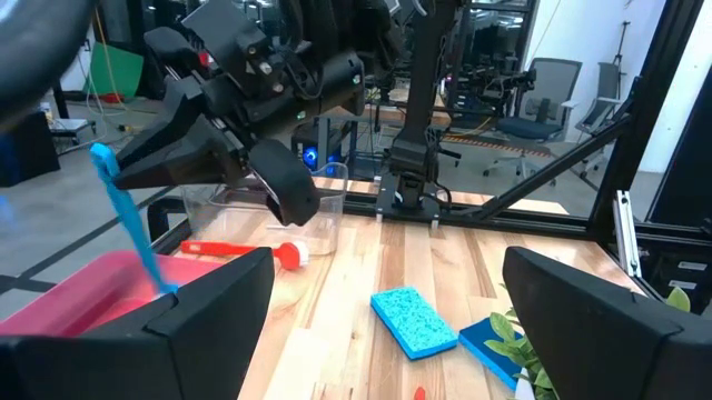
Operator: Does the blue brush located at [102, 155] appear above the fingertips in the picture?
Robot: Yes.
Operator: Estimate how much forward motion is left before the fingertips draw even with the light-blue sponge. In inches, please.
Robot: 9.2 inches.
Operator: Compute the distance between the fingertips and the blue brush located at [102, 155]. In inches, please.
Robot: 8.6 inches.
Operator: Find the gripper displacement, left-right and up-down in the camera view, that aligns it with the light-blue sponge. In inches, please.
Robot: 2.5 inches to the right, 8.8 inches down.
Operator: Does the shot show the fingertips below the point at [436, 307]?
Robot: No.
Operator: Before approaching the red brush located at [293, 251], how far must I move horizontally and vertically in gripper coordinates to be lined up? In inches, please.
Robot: 4.2 inches to the left, 7.4 inches down.
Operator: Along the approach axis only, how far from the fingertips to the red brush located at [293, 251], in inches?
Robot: 14.6 inches.
